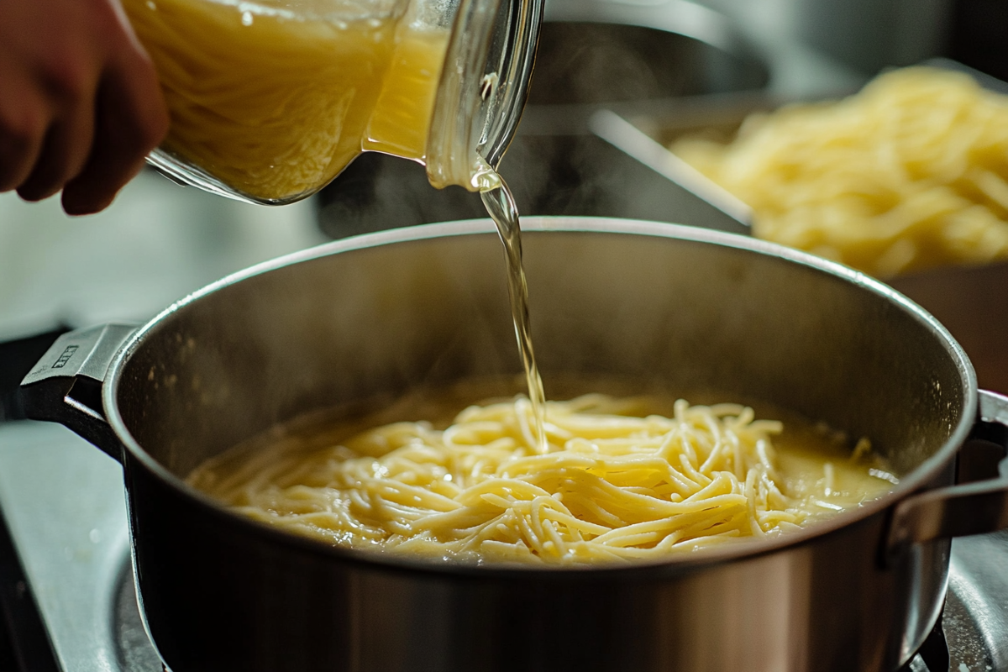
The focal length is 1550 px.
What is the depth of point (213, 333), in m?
0.533
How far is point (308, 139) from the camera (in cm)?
45.1
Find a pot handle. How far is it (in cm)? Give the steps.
Location: (76, 383)
Endpoints: (66, 426), (90, 328)
Span in the image = sqrt((90 - 66)^2 + (426 - 328)^2) = 101 px
Real span: about 2.9 cm
Distance from the camera = focal length * real span / span in the image = 1550 * 2.9 / 101 = 44.5 cm
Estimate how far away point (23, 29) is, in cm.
39.3
